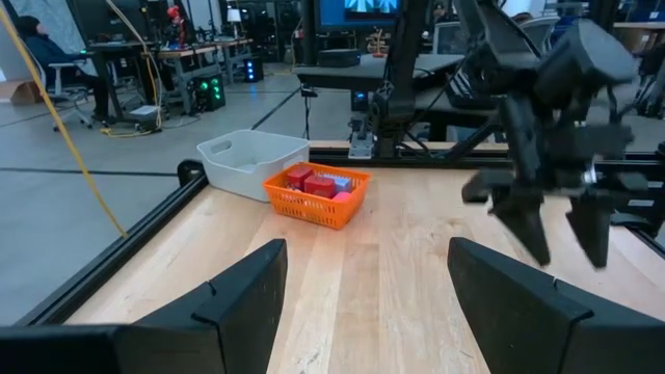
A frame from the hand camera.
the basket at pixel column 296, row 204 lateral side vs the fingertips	left
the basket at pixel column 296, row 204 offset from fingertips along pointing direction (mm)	399
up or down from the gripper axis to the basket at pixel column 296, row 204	down
